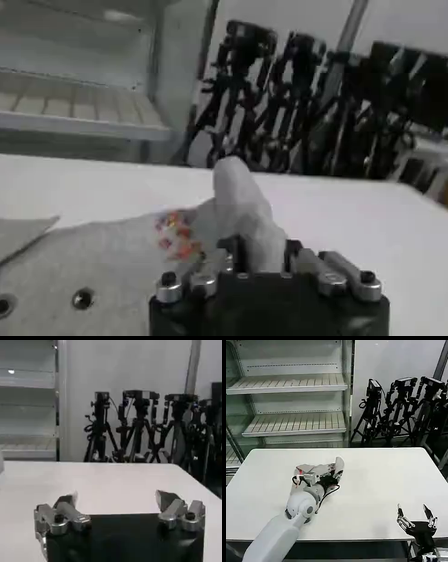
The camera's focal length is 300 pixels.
Camera-to-shirt near (x=112, y=264) range?
A) 16.0 cm B) 42.2 cm C) 26.0 cm D) 68.7 cm
C) 26.0 cm
is pixel (x=282, y=22) behind pixel (x=268, y=47) depth-wise
A) Yes B) No
A) Yes
How much distance separates the camera from pixel (x=437, y=316)?
A) 33.3 cm B) 52.3 cm
A) 33.3 cm
